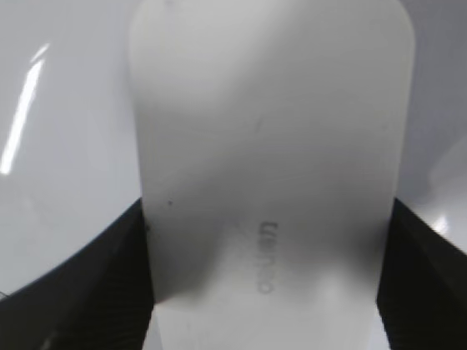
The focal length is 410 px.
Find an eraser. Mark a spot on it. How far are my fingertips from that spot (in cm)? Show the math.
Where the fingertips would meet: at (264, 220), depth ≈ 12.1 cm
Eraser: at (271, 158), depth ≈ 9.7 cm
Ahead = object depth - fingertip depth = 9.7 - 12.1 = -2.4 cm
Right of the fingertips ≈ 0.2 cm
Down from the fingertips ≈ -2.0 cm
Distance = sqrt(ahead^2 + right^2 + down^2) = sqrt((-2.4)^2 + 0.2^2 + (-2.0)^2) = 3.1 cm
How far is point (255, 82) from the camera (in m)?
0.091
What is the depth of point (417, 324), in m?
0.085
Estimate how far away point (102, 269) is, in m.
0.079
